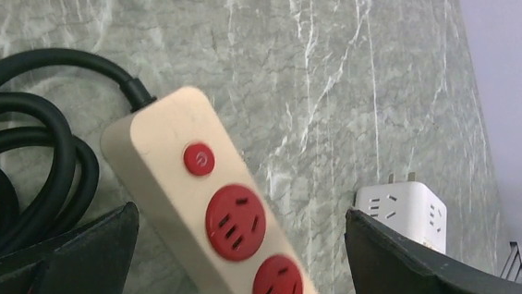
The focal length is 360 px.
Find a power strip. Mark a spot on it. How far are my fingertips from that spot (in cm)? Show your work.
Where the fingertips would meet: at (240, 215), depth ≈ 14.9 cm
Power strip: at (173, 153), depth ≈ 14.9 cm
Forward = object depth - fingertip depth = 14.9 - 14.9 = 0.0 cm
Right of the fingertips ≈ -2.8 cm
Down from the fingertips ≈ -2.5 cm
Distance = √(forward² + right² + down²) = √(0.0² + (-2.8)² + (-2.5)²) = 3.8 cm
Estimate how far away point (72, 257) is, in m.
0.098
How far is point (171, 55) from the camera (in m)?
0.194
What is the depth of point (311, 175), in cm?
26.7
